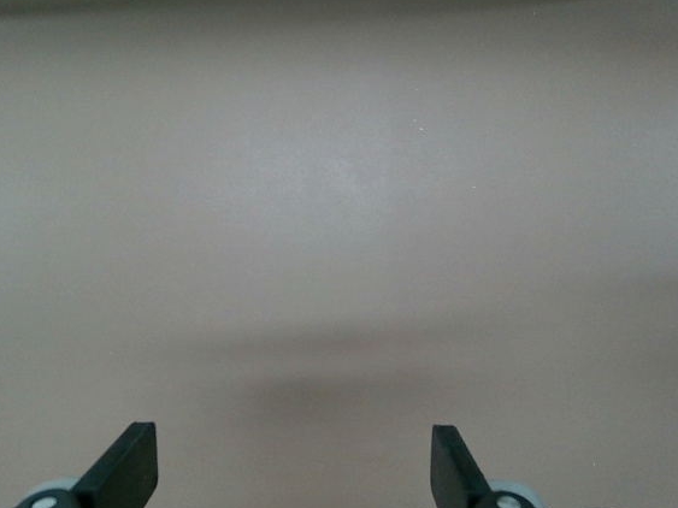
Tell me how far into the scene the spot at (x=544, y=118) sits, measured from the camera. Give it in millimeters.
about 562mm

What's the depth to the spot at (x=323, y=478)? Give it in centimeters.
about 57.1cm

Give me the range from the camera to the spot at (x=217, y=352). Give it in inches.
about 22.1in

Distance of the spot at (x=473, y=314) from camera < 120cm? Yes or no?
yes

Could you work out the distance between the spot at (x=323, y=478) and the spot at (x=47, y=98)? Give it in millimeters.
about 572mm

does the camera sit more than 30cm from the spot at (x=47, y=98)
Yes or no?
yes

